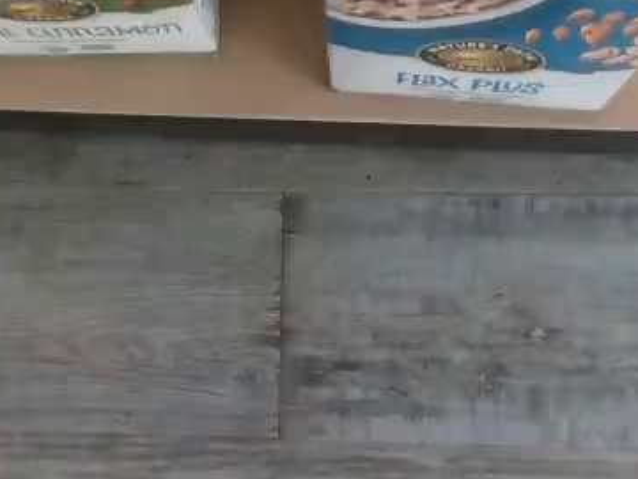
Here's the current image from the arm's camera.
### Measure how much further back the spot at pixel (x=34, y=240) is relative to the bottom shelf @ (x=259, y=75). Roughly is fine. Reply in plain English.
The depth of the spot at pixel (x=34, y=240) exceeds that of the bottom shelf @ (x=259, y=75) by 8 centimeters.

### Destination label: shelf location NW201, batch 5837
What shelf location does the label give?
NW201

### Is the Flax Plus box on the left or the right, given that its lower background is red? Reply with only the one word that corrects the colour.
Blue

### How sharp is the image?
The image is rather soft and slightly blurry, with fine details lacking crispness.

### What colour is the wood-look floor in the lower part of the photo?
Mostly weathered grey

